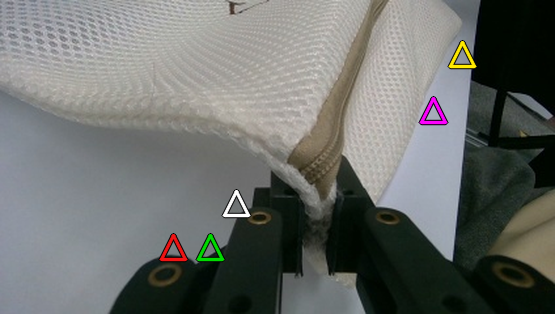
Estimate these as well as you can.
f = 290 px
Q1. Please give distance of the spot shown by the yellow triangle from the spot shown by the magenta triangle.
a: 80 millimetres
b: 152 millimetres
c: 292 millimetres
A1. a

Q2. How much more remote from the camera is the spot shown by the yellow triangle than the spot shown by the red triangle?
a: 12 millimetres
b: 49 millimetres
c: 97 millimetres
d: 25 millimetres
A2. c

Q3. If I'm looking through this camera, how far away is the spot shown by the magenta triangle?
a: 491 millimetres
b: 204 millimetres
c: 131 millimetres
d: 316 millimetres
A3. b

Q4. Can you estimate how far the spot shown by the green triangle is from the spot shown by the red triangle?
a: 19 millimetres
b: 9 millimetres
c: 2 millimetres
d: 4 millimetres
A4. a

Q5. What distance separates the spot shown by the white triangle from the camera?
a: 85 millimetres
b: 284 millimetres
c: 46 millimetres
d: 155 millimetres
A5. d

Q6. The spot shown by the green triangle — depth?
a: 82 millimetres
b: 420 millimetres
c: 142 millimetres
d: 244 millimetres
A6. c

